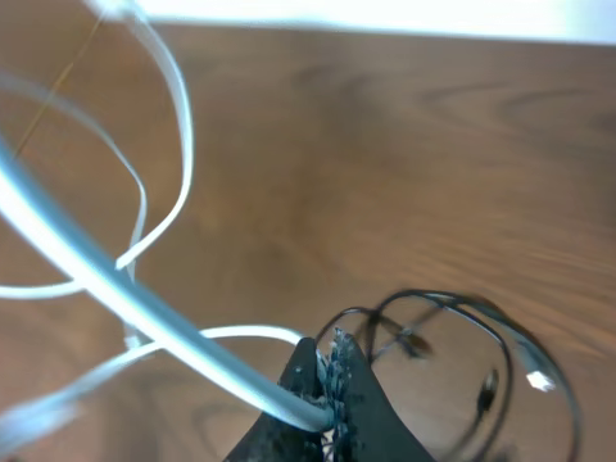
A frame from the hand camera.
Operator: Estimate the camera's range to the spot at (x=602, y=239). Measure in centimeters.
Robot: 40.9
Operator: Estimate the camera's range to the spot at (x=513, y=212). Measure in centimeters.
Robot: 44.7
Operator: Check whether the spot at (x=245, y=189) lies at a greater depth than the spot at (x=590, y=198). Write 1 for yes and 0 for no.
Robot: 1
Operator: Looking at this photo, is the spot at (x=73, y=406) farther from the camera than the spot at (x=578, y=194)? Write 1 for yes and 0 for no.
Robot: 1
Operator: Along the viewing direction, how far away is the spot at (x=350, y=158) in centimeters?
Robot: 54.0
